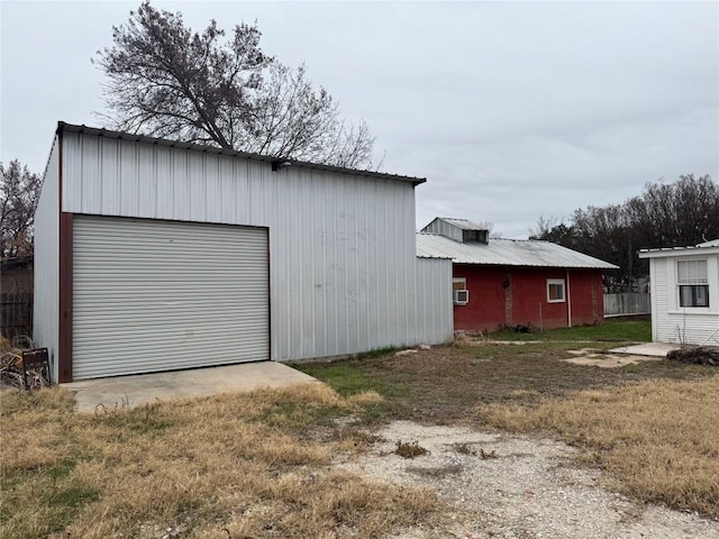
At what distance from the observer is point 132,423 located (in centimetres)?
590

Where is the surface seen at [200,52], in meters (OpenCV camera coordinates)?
(-6.07, -8.30, 19.14)

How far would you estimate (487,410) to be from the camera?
6547 mm

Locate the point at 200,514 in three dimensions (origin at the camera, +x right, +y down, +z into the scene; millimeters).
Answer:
(-1097, 1694, 3459)

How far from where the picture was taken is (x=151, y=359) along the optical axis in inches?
364

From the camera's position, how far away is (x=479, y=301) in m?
19.7

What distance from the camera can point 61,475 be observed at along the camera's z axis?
4.20m

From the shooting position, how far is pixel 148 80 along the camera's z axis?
18219 millimetres

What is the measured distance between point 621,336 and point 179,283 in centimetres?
1543

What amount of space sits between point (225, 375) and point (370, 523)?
6.39 meters

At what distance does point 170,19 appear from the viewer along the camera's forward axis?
1838cm

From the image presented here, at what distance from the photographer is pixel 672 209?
34.5 metres

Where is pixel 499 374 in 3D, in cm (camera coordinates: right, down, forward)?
(268, 201, 960)

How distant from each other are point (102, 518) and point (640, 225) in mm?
39054

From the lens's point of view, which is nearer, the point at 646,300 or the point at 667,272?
the point at 667,272

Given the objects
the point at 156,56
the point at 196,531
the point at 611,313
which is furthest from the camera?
the point at 611,313

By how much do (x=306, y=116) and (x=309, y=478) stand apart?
726 inches

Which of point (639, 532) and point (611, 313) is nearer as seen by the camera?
point (639, 532)

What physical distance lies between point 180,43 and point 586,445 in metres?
19.1

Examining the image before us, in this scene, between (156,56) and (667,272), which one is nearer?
(667,272)

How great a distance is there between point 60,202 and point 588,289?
882 inches

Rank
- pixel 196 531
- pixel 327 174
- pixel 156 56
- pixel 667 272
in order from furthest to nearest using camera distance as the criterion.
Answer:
pixel 156 56 → pixel 667 272 → pixel 327 174 → pixel 196 531

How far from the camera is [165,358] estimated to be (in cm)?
942
